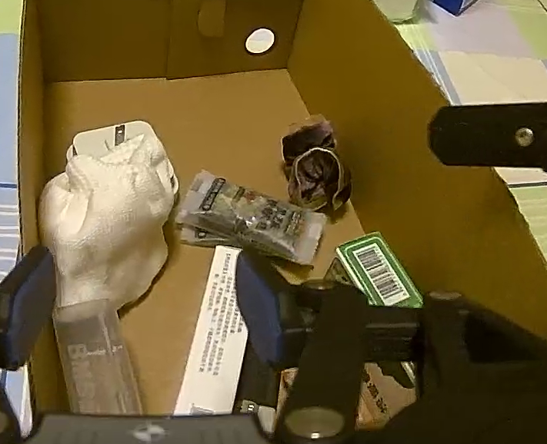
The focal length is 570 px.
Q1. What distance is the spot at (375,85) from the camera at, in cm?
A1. around 35.3 cm

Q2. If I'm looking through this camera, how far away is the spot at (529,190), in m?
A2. around 0.458 m

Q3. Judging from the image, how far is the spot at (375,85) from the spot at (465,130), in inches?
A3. around 6.9 in

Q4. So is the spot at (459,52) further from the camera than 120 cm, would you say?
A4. no

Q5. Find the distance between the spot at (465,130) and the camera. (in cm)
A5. around 18.6 cm

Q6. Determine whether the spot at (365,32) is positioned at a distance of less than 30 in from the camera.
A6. yes

